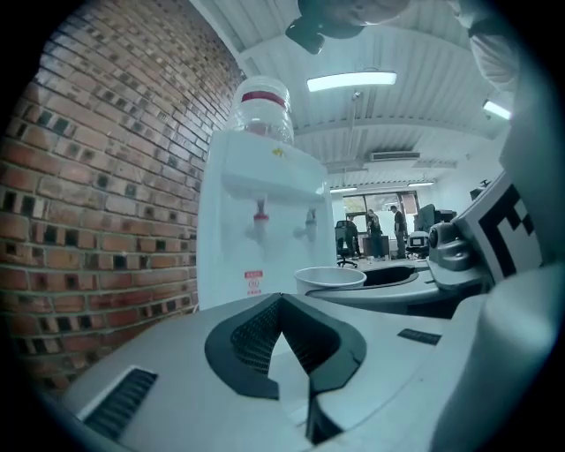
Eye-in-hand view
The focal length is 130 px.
camera-to-point (374,132) distance:
2252 mm.
depth reading for point (277,277):
242 mm.
farther from lens, point (251,238) or point (305,137):
Point (305,137).
z offset point (320,121) from point (253,263):
1922 mm.
true distance point (253,263) to point (305,137):
2852 mm.
point (245,282) distance from lens:
208 mm.
line length point (320,121) to point (251,238):
2856 mm.
